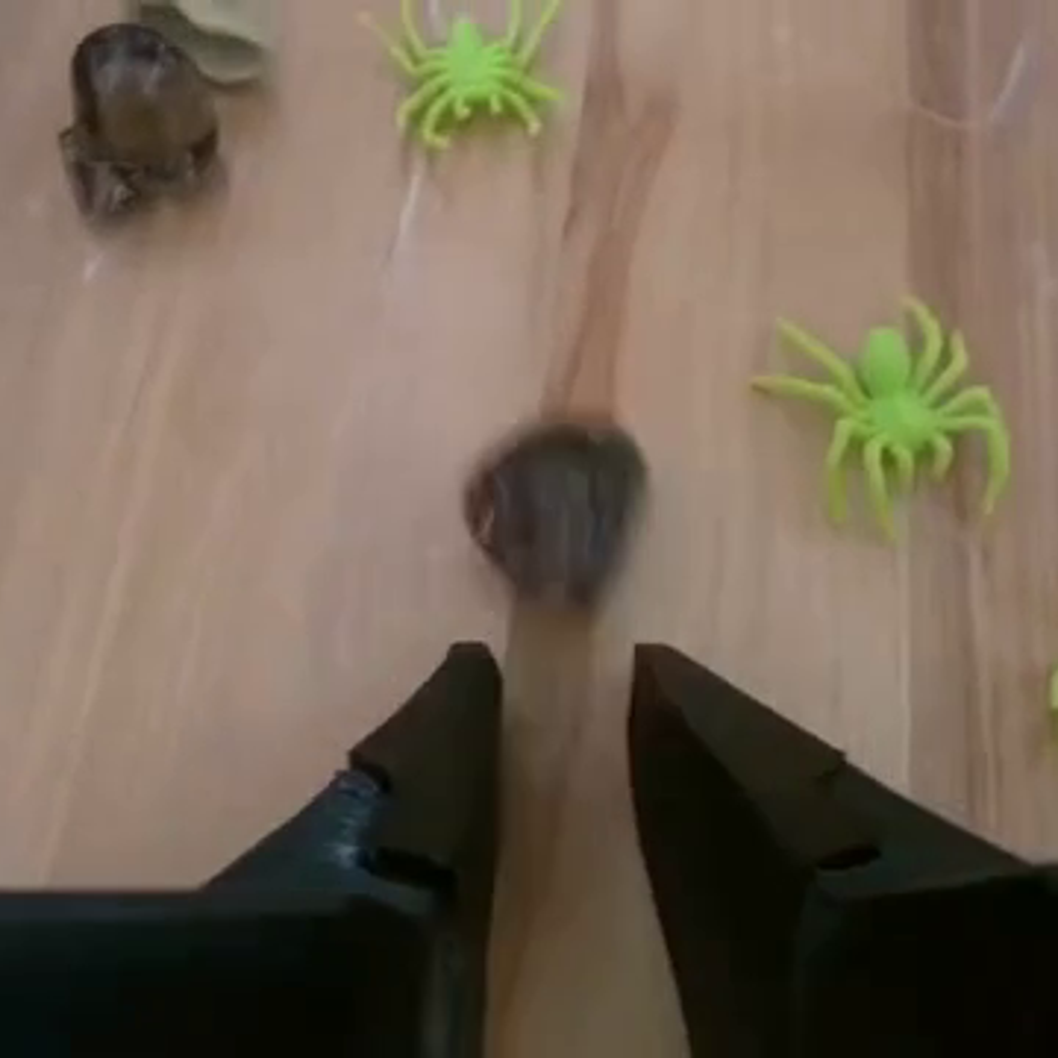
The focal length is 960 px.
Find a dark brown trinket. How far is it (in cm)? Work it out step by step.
Position in the image: (553, 495)
Endpoints: (474, 478), (627, 532)
Size in pixels = √((627 − 474)² + (532 − 478)²) = 162 px
Real size ≈ 2.0 cm
Distance = focal length × real size ÷ size in pixels = 960 × 2.0 ÷ 162 = 11.9 cm
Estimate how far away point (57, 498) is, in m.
0.121
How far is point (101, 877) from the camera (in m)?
0.105
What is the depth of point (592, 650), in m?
0.113
